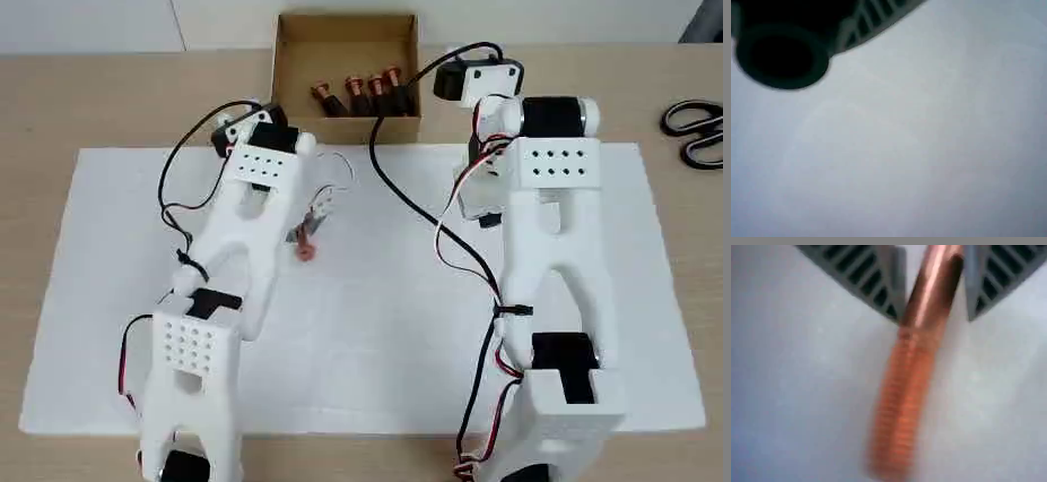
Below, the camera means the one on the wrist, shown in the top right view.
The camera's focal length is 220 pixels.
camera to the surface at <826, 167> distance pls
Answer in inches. Roughly 9.5in.
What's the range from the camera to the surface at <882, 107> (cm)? About 22.4cm from the camera.
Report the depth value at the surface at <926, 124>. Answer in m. Close to 0.228m.
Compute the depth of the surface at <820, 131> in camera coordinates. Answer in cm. I'd estimate 23.2cm.
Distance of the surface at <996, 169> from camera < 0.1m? No
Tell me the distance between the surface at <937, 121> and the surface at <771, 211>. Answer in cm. My estimate is 21.3cm.
